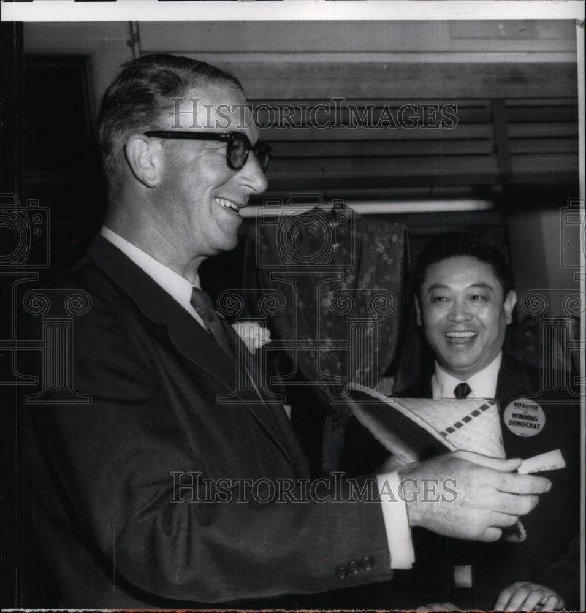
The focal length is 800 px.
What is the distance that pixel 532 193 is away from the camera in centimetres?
268

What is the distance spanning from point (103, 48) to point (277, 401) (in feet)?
4.27

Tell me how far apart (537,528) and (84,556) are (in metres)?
1.40

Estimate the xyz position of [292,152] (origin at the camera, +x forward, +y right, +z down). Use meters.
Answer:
(2.65, 0.00, -0.51)

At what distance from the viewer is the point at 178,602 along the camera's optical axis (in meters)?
2.35

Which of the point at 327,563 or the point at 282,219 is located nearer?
the point at 327,563

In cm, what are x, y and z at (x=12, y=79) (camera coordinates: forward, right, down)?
(269, -95, -77)

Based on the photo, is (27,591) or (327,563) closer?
(327,563)

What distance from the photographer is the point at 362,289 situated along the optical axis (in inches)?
104

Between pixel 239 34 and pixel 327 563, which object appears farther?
pixel 239 34

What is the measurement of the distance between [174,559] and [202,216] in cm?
102

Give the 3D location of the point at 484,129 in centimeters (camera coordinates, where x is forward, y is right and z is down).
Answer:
(269, 65, -60)

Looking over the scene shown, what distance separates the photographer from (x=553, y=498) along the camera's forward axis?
258 cm

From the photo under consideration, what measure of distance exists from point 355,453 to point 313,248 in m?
0.68

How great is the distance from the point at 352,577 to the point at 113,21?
1920 millimetres

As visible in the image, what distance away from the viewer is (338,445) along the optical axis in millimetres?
2564

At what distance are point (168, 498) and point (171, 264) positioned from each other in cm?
72

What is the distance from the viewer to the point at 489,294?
2605 millimetres

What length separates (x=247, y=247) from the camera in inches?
103

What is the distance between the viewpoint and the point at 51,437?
2.31 metres

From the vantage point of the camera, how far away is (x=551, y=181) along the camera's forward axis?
269 centimetres
